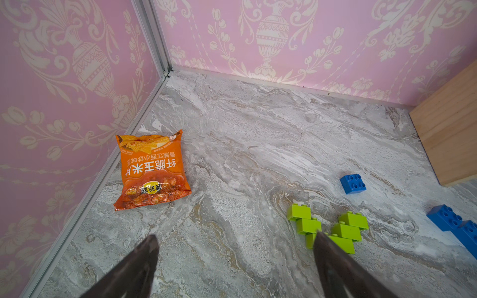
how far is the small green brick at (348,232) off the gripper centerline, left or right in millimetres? right: 184 millimetres
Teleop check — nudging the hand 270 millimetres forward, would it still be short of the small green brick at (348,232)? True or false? false
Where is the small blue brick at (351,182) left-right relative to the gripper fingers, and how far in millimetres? right: 230 millimetres
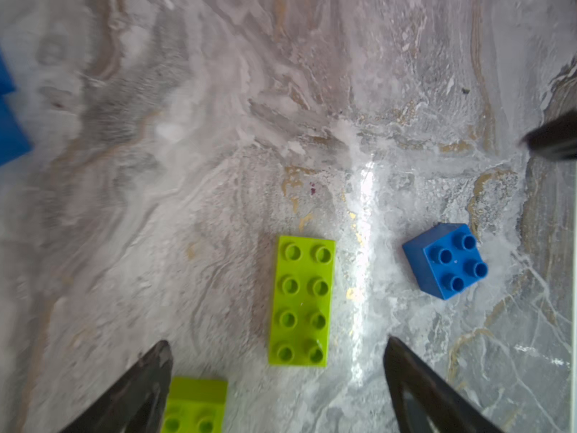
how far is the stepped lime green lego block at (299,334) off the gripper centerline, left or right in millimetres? right: 11 millimetres
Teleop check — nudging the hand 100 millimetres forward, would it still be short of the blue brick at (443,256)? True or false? false
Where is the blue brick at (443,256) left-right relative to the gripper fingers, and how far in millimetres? right: 95 millimetres
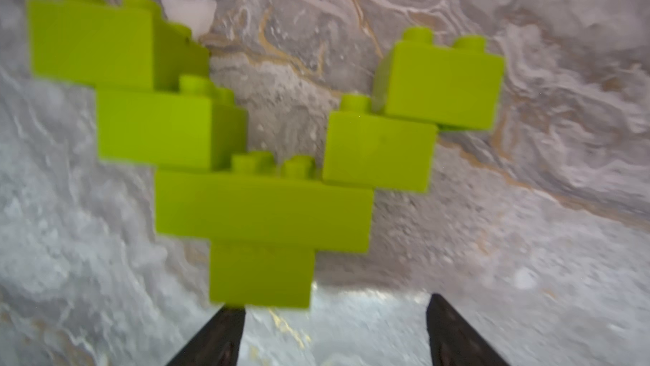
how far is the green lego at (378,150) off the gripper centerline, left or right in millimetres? right: 13 millimetres
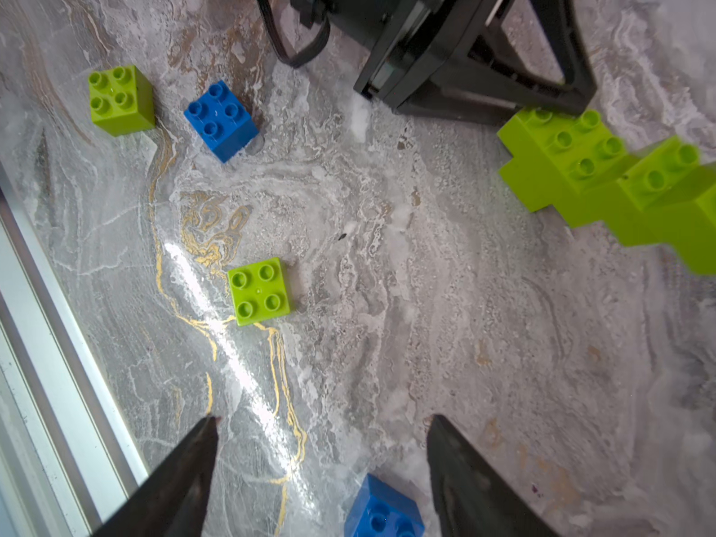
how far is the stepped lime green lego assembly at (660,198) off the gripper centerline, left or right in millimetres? right: 141 millimetres
